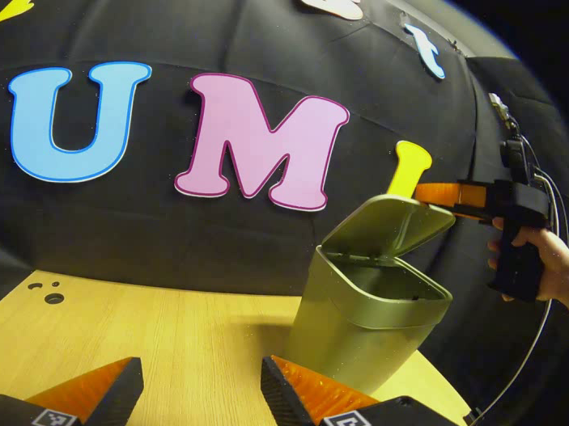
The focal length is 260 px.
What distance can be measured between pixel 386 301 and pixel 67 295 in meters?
0.68

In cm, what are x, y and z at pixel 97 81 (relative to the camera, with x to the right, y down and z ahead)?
(-33.3, -32.7, 35.9)

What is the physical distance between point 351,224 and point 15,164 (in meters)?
0.69

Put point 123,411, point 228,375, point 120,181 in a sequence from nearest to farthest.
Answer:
point 123,411
point 228,375
point 120,181

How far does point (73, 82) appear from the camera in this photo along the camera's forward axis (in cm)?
33.7

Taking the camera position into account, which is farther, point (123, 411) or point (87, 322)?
point (87, 322)

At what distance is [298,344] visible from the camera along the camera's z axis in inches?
15.96

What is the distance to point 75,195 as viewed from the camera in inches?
17.09

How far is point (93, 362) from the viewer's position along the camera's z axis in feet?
0.94

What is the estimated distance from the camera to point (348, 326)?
0.29 metres

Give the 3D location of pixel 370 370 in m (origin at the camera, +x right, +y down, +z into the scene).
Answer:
(0.155, 0.254, 0.314)

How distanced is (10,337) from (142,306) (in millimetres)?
332

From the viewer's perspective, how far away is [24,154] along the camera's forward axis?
1.102ft

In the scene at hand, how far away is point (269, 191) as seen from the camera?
1.888 feet

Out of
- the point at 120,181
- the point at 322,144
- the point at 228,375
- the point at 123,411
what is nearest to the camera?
the point at 123,411

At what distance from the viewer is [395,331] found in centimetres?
29.3

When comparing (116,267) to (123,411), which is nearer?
(123,411)

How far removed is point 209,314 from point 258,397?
0.918ft

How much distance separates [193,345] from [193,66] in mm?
645

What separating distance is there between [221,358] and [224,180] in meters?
0.41

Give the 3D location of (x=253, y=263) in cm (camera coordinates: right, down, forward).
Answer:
(-7.5, 14.3, 64.0)

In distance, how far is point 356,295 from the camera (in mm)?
289

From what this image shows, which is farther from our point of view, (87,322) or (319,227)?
(319,227)
